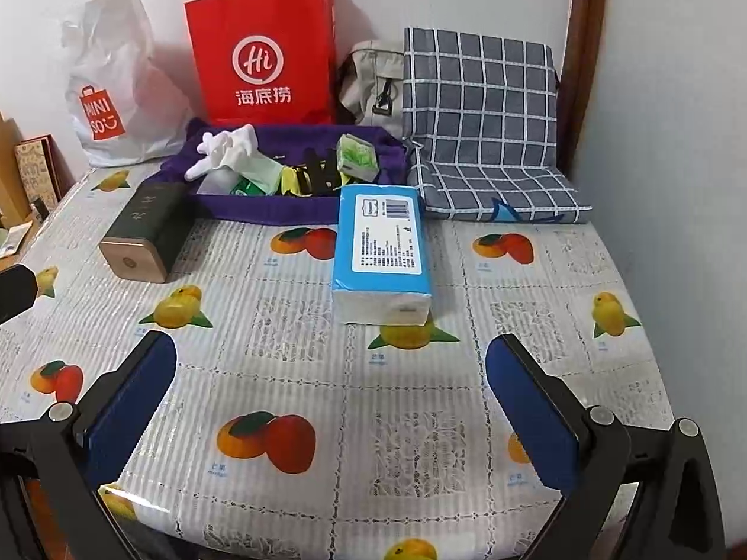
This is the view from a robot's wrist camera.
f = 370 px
Suppose the blue tissue pack and the grey checked cushion located at 480,98 traded containers that were each made to measure. Which would end up not fitting, the grey checked cushion located at 480,98 or the blue tissue pack?
=> the grey checked cushion
Along a one-metre shelf, which could you line up more of, end to end: the blue tissue pack or the grey checked cushion located at 480,98?
=> the blue tissue pack
